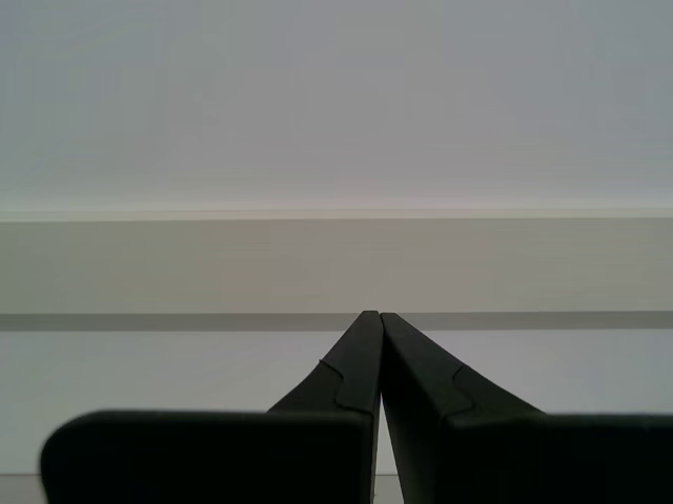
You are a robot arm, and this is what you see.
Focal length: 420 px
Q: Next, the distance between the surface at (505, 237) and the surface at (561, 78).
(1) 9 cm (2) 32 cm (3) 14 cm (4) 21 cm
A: (3) 14 cm
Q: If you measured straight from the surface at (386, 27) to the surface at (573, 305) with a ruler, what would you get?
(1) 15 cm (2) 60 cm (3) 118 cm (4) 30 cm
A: (4) 30 cm
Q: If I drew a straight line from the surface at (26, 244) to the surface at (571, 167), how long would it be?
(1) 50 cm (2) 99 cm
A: (1) 50 cm
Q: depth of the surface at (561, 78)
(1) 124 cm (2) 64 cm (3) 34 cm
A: (3) 34 cm
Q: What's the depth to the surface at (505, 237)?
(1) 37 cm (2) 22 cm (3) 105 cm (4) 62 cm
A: (1) 37 cm
